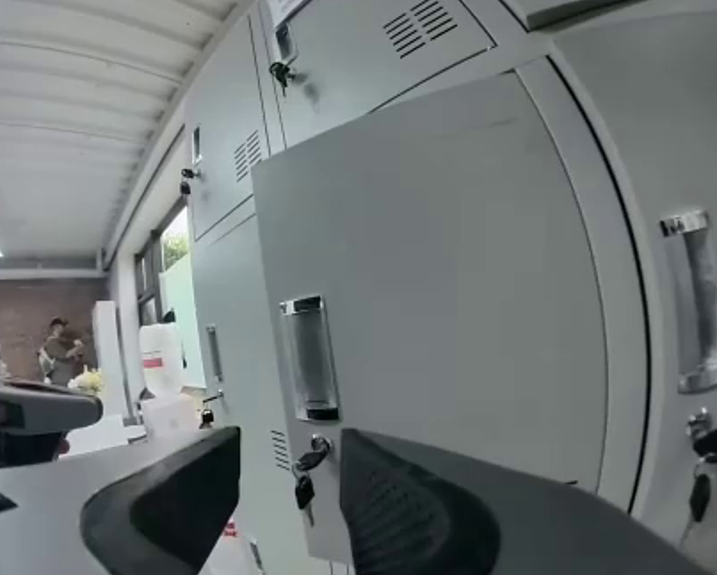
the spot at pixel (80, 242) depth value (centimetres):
277.6
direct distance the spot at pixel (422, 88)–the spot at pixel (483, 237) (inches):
6.3
